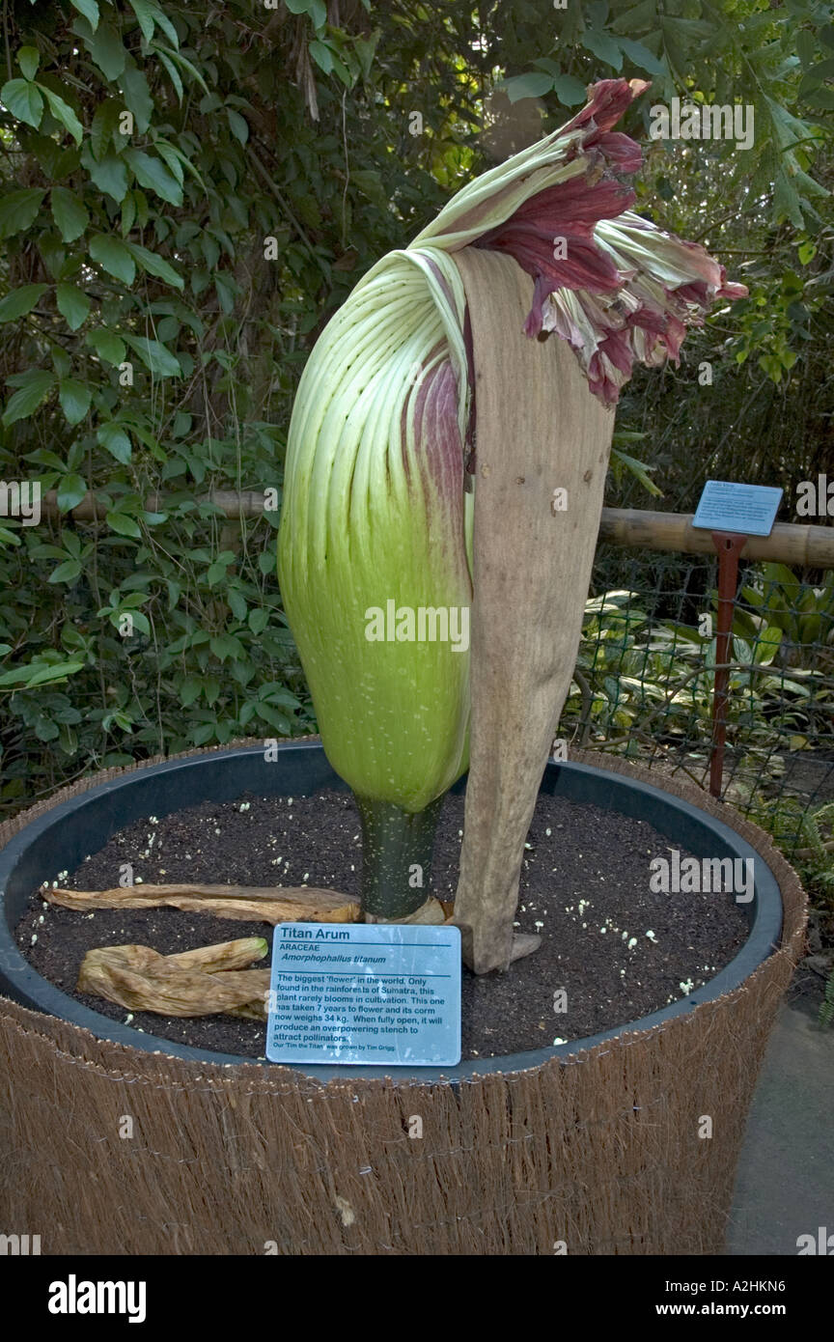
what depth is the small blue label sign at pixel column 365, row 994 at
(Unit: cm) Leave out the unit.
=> 247.2
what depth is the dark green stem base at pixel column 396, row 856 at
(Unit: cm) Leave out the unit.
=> 271.5
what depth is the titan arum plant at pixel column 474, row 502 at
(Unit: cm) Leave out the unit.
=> 248.5
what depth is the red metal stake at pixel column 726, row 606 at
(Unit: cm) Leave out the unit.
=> 397.4
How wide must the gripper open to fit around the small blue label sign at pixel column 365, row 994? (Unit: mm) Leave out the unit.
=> 274
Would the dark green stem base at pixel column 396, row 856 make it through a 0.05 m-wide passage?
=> No
